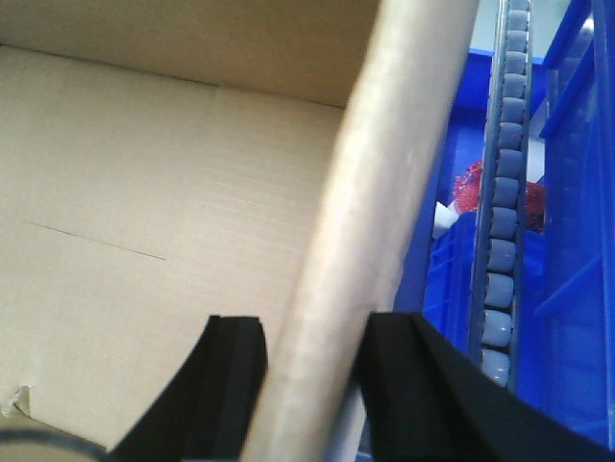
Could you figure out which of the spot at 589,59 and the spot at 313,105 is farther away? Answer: spot at 589,59
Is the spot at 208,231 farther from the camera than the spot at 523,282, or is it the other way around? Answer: spot at 523,282
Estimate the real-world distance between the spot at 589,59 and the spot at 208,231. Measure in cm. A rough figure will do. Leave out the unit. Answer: 34
